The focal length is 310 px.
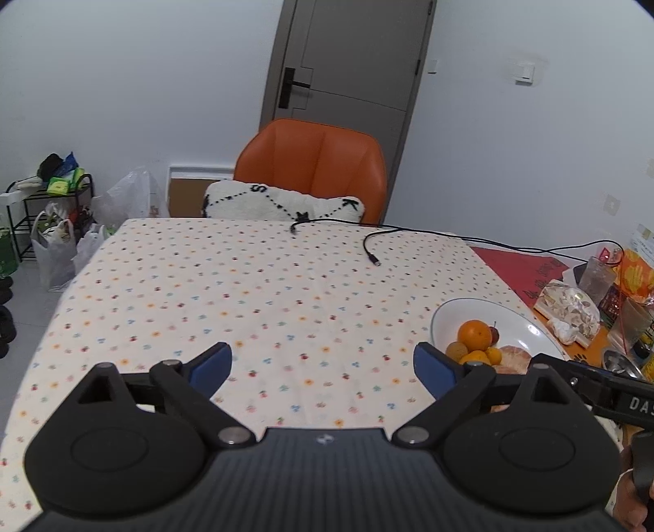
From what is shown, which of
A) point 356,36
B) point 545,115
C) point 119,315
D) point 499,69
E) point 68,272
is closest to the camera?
point 119,315

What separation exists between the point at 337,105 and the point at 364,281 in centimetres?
145.7

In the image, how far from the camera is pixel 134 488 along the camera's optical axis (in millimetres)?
36

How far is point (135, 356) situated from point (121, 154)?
1654mm

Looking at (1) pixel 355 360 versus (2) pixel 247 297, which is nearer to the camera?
(1) pixel 355 360

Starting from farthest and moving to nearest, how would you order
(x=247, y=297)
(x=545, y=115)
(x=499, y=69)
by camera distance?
(x=499, y=69) > (x=545, y=115) > (x=247, y=297)

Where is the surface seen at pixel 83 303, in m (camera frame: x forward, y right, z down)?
(0.275, -0.288, 0.042)

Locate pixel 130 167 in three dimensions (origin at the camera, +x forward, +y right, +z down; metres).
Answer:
(1.419, -1.120, -0.571)

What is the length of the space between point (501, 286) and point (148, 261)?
0.598 m

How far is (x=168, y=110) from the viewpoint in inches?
52.45

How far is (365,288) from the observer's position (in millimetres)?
421

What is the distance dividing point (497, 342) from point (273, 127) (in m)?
0.885

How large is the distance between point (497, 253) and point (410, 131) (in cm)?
130.6

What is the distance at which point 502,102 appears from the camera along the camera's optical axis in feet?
3.278

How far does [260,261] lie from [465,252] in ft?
1.426

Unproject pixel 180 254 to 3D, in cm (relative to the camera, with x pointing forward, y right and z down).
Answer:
(40.7, -21.2, -1.7)

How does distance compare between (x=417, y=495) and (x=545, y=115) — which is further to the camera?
(x=545, y=115)

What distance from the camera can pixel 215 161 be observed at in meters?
1.564

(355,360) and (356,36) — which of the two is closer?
(355,360)

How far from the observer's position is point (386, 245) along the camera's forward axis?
563 mm

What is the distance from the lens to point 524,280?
0.576 metres

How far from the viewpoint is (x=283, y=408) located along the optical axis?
0.238m

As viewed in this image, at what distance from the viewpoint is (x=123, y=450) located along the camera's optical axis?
45mm
